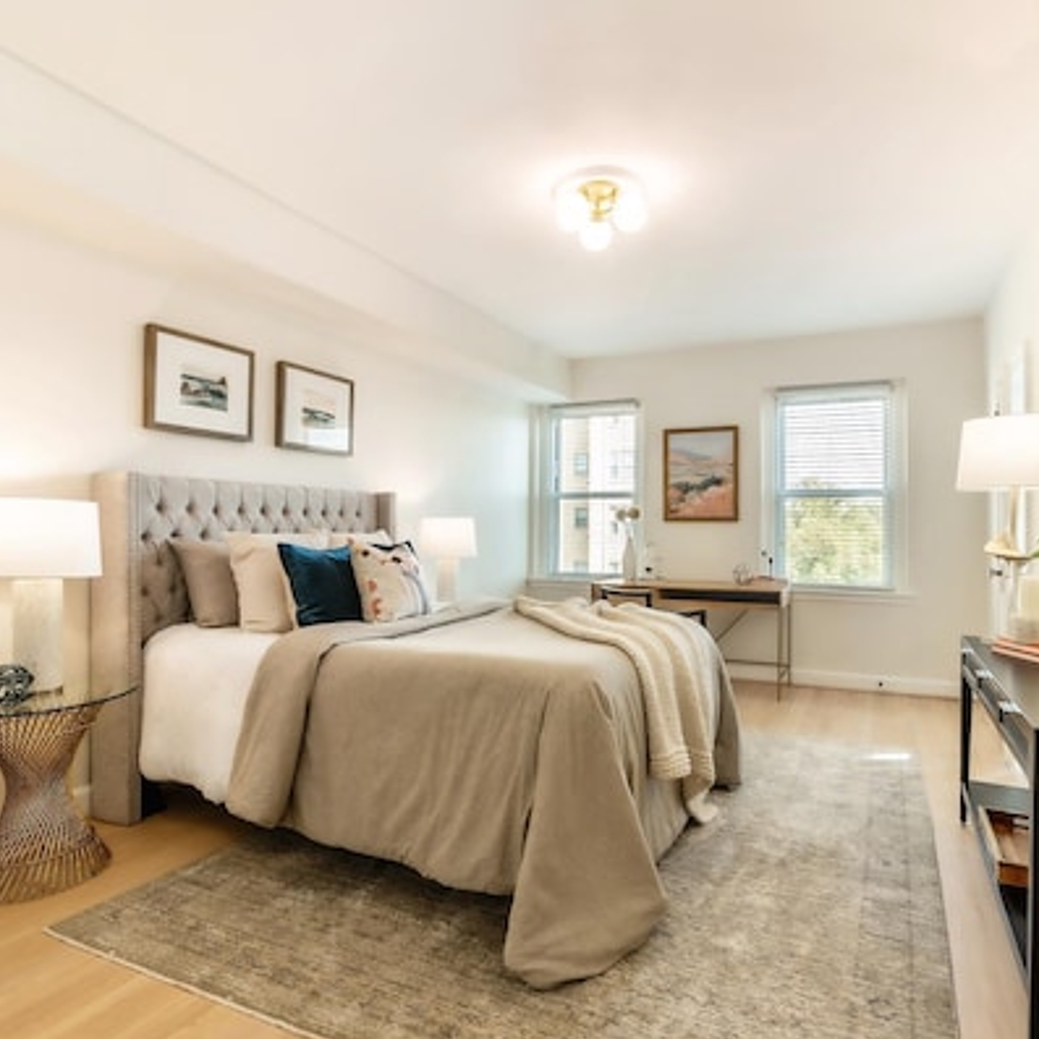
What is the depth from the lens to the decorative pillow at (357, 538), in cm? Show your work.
Edges: (327, 538), (392, 537)
True size across the line of sight ~ 31.8 cm
Apparent size = sqrt((392 - 327)**2 + (538 - 537)**2) = 65 px
Focal length ~ 750 px
Distance from the camera = focal length * true size / apparent size = 750 * 31.8 / 65 = 366.9 cm
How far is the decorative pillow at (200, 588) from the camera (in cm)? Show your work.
Edges: (197, 539), (215, 628)
True size across the line of sight ~ 36.7 cm
Apparent size = sqrt((215 - 197)**2 + (628 - 539)**2) = 91 px
Distance from the camera = focal length * true size / apparent size = 750 * 36.7 / 91 = 302.5 cm
